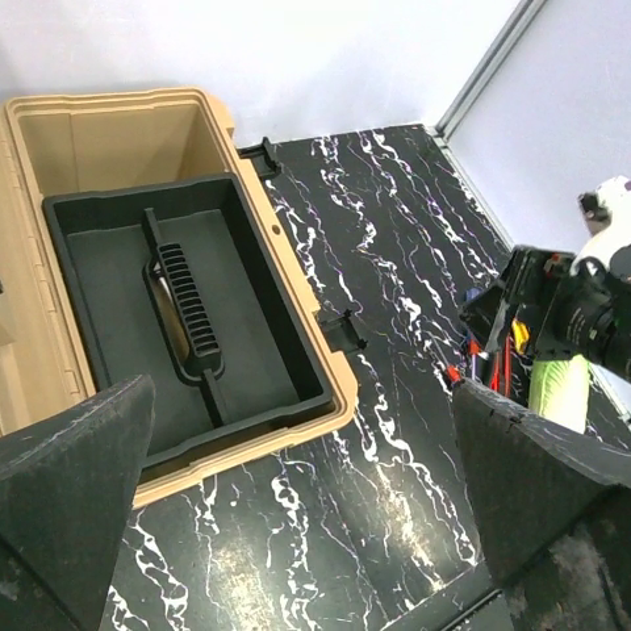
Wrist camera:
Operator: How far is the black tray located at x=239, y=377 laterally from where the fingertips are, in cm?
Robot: left 7 centimetres
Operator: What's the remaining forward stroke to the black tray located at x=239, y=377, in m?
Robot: ~0.21 metres
